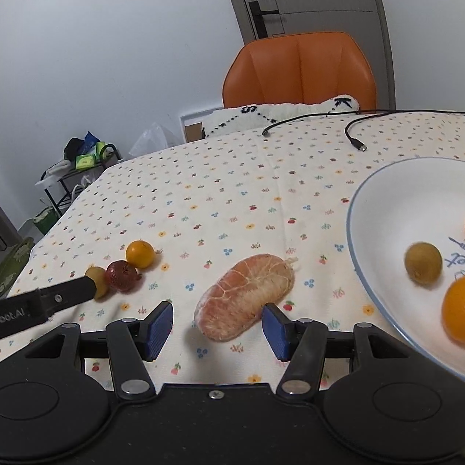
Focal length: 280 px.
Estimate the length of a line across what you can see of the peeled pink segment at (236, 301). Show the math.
Physical size: about 7.2 cm
Edges: (202, 333), (282, 259)
Apparent size = sqrt((282 - 202)^2 + (333 - 259)^2) = 109 px
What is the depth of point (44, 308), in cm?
13.0
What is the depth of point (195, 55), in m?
1.324
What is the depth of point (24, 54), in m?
1.244
